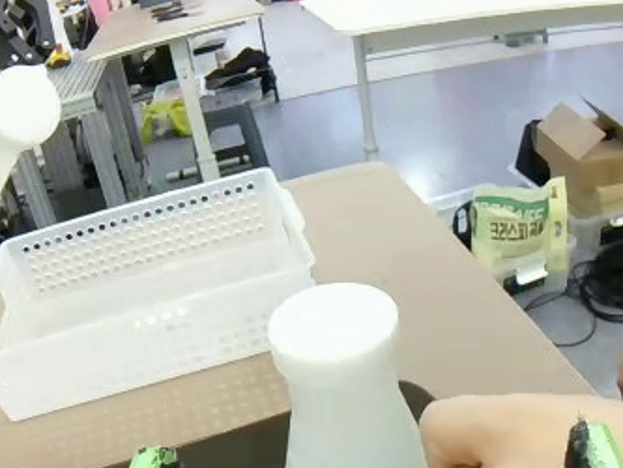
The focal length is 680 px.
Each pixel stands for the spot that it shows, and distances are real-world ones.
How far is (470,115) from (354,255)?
9.372 feet

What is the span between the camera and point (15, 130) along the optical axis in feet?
1.255

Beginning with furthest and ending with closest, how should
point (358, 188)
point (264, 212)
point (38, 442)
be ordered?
1. point (358, 188)
2. point (264, 212)
3. point (38, 442)

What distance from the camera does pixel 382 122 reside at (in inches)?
132.92

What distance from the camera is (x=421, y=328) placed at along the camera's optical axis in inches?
20.60

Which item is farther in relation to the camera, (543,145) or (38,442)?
(543,145)

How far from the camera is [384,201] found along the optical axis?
28.57 inches

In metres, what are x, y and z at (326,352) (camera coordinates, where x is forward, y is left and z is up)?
(0.235, -0.005, -0.042)

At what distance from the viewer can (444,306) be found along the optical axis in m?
0.542

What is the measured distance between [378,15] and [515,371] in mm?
1378

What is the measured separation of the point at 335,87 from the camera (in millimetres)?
4082

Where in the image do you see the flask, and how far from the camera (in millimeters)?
(345, 440), 248 millimeters

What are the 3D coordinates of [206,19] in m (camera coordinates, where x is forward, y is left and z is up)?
(2.188, 0.357, 0.722)

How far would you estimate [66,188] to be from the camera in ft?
8.845

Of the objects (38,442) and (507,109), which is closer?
(38,442)

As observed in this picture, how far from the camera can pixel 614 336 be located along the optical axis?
5.627 ft

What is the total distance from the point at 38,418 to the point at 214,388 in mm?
150

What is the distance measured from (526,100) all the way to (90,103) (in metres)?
2.276
